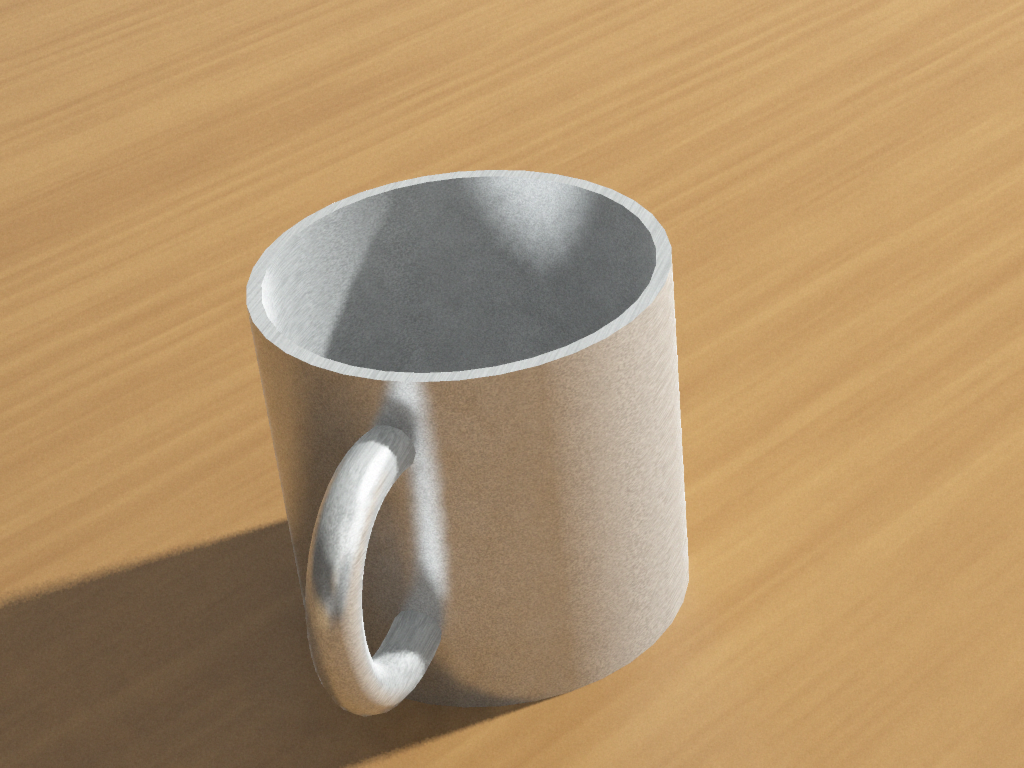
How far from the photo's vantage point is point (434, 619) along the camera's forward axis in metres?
0.379

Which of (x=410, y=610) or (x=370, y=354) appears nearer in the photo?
(x=410, y=610)

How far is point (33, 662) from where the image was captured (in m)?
0.414

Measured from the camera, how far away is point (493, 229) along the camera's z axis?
1.385 feet

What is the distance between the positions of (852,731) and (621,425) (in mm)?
74

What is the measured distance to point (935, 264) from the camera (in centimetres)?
52.0

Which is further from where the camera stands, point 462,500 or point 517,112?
point 517,112

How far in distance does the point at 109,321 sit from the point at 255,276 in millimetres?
159

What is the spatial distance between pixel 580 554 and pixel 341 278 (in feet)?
0.277

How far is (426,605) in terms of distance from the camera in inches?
14.86

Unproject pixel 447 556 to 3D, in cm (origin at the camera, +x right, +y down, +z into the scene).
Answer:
(-1.2, 3.3, 37.0)

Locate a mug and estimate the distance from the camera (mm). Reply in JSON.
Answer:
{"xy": [481, 464], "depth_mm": 358}

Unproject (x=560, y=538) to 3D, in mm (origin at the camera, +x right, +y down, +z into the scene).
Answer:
(9, 29, 371)

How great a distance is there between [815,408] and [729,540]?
5.5cm

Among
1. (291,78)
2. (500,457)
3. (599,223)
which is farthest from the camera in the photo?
(291,78)

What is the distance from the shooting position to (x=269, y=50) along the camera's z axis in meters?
0.688

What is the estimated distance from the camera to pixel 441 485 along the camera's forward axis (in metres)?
0.361

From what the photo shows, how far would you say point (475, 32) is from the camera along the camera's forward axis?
2.246 ft
